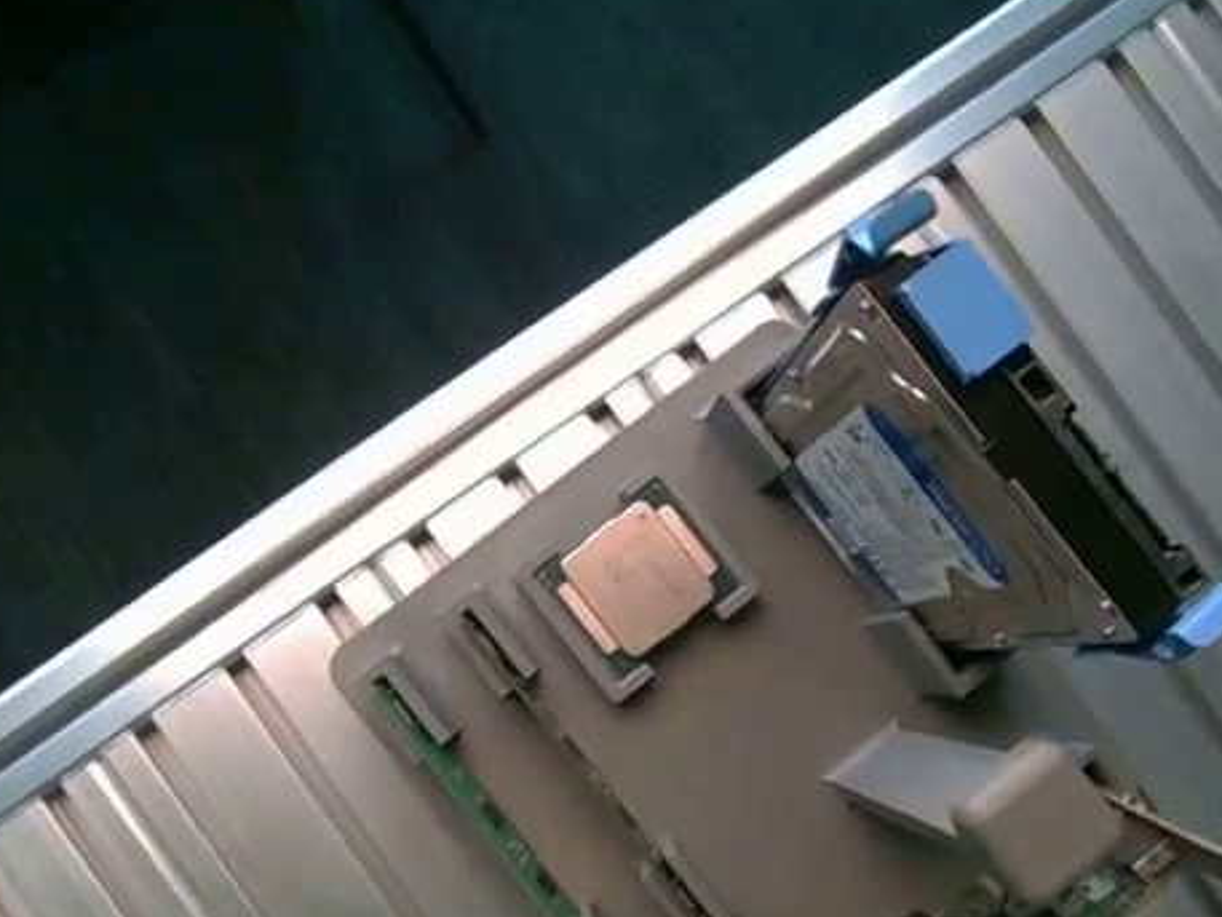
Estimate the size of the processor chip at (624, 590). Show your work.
Physical size ≈ 4.9 cm
Opposite edges: (583, 624), (694, 535)
Size in the image = √((694 - 583)² + (624 - 535)²) = 142 px
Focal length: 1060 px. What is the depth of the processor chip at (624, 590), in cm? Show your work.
Depth = focal length · physical size / size in the image = 1060 · 4.9 / 142 = 36.6 cm
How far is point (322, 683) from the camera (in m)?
0.378
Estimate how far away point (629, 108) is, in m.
1.284
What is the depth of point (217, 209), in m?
1.254
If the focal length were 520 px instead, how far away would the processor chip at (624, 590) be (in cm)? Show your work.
Depth = focal length · physical size / size in the image = 520 · 4.9 / 142 = 17.9 cm
